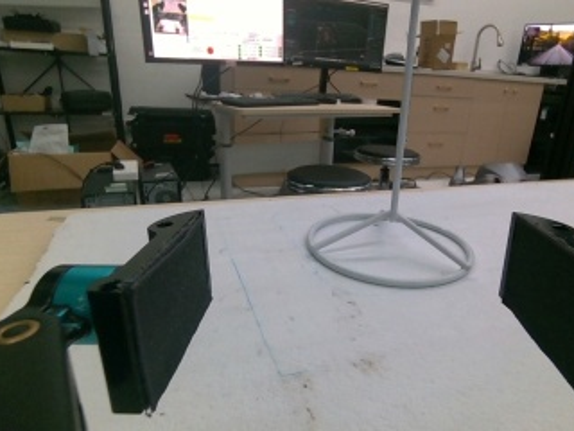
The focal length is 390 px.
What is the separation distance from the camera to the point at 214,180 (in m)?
2.743

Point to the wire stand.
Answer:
[391, 246]

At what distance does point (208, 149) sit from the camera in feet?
8.849

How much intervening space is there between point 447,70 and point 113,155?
7.191 ft

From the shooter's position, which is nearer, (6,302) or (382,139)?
(6,302)

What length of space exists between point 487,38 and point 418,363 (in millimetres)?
3497

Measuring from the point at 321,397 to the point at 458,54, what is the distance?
3390 millimetres

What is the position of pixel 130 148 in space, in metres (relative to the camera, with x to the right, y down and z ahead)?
(-1.051, -0.454, 2.710)

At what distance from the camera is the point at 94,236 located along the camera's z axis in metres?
0.347

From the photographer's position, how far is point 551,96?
9.124 ft

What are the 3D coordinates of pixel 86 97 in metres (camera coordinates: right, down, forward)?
(-1.297, -0.767, 2.637)

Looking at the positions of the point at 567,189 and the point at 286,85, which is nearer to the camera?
the point at 567,189

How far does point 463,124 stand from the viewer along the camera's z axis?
2.680m

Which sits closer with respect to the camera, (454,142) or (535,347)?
(535,347)

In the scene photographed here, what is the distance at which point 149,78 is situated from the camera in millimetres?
2859

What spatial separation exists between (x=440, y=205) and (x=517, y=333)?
9.42 inches

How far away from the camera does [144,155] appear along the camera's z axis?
8.796 feet

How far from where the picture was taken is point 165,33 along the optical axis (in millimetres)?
1522
